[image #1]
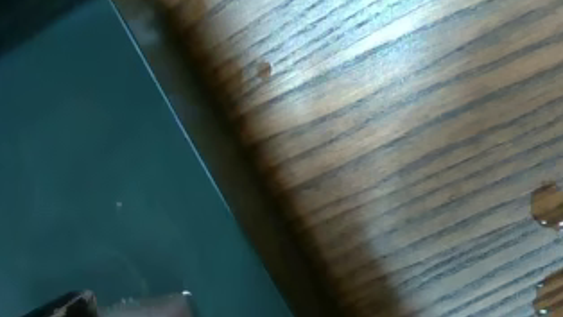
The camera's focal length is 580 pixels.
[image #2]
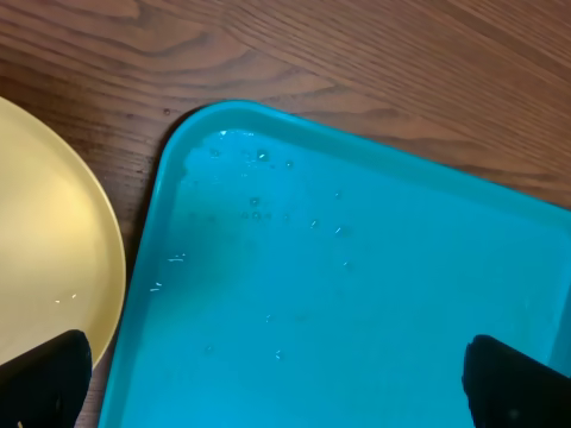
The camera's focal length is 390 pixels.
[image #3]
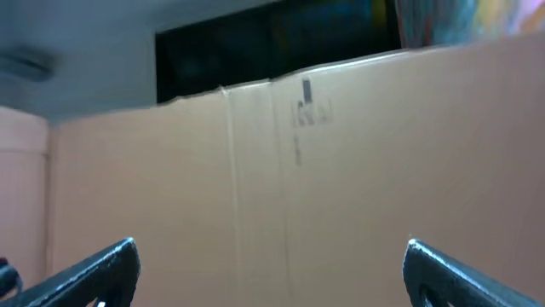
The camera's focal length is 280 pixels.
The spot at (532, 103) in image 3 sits 60.8 centimetres from the camera.
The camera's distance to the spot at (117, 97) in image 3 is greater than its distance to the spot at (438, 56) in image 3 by 118.4 centimetres.
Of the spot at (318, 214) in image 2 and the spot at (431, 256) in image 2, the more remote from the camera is the spot at (431, 256) in image 2.
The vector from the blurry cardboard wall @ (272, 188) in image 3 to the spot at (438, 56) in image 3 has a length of 52.9 centimetres.
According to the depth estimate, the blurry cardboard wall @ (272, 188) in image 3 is 74.6 centimetres from the camera.
